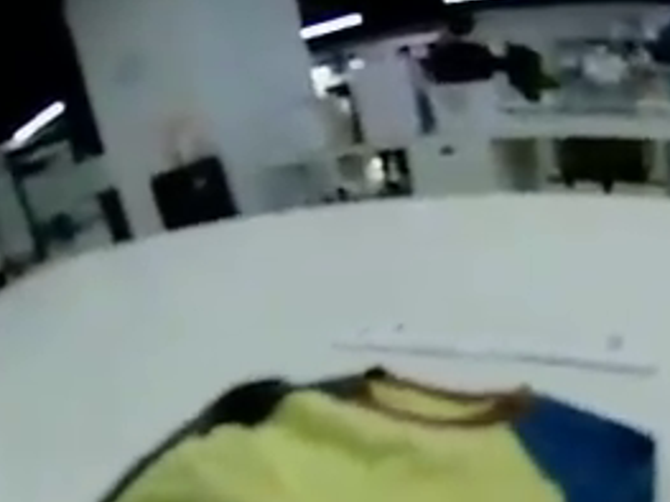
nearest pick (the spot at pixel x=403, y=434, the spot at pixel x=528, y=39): the spot at pixel x=403, y=434
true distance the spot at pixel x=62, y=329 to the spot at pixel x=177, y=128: 232.2 centimetres
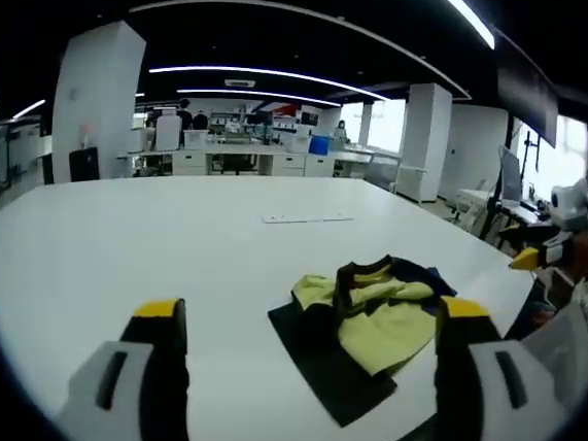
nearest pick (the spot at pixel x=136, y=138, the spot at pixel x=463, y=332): the spot at pixel x=463, y=332
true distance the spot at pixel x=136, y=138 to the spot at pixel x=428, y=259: 281.2 centimetres
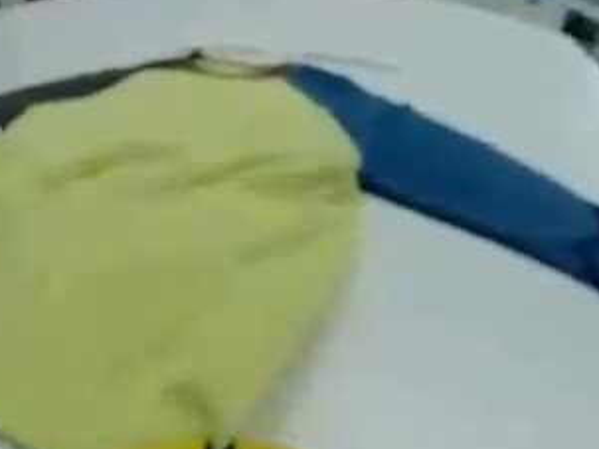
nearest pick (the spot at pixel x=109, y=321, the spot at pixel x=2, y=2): the spot at pixel x=109, y=321
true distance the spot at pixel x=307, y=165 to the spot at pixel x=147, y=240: 11.5 centimetres
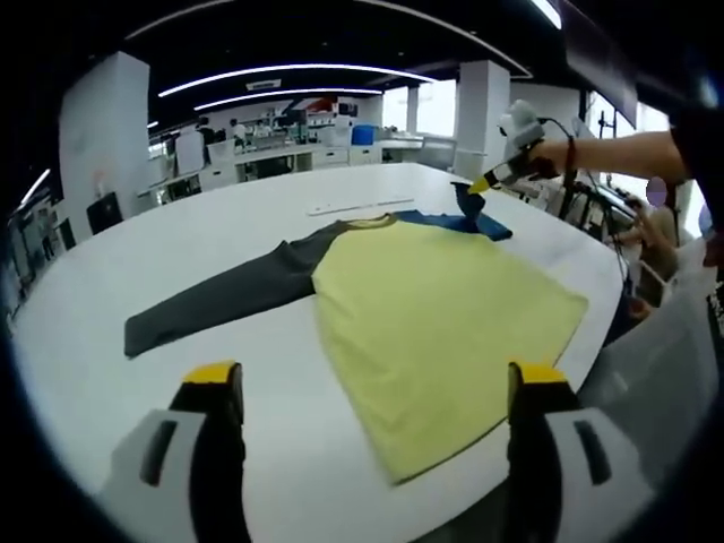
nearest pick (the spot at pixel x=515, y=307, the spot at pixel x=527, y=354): the spot at pixel x=527, y=354
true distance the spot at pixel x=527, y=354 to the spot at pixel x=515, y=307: 8.1 centimetres
